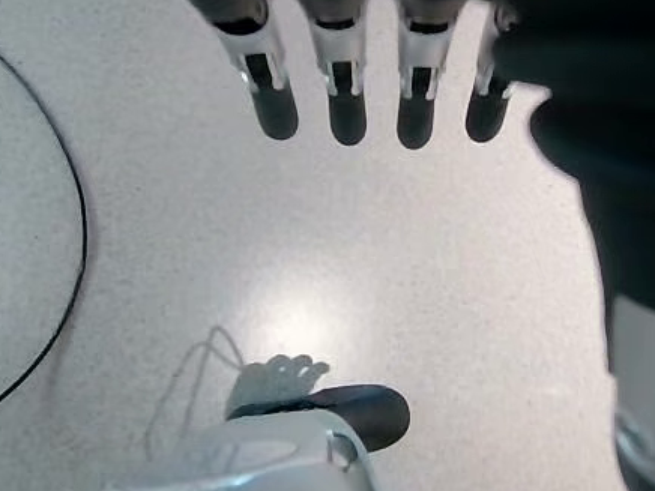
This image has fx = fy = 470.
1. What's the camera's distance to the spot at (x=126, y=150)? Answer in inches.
24.3 in
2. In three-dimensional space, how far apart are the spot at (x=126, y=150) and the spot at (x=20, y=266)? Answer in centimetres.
17.3 cm
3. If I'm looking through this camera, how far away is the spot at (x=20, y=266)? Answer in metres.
0.559 m
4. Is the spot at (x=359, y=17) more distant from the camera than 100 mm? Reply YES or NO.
YES
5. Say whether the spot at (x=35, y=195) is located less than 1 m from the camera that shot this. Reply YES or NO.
YES
